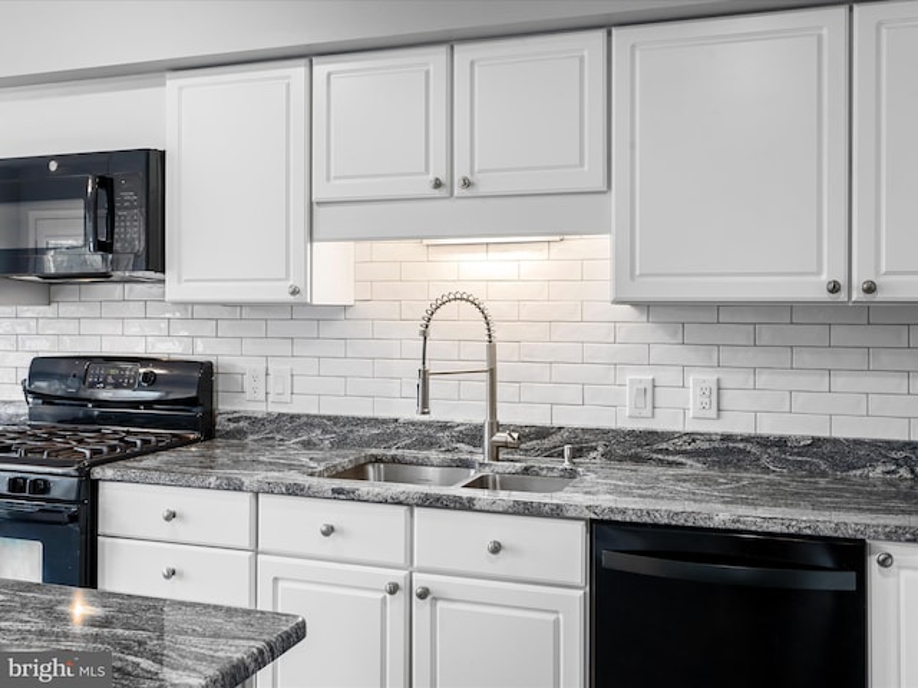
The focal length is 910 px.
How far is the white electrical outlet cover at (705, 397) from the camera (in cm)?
262.3
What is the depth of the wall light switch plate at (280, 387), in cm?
308.4
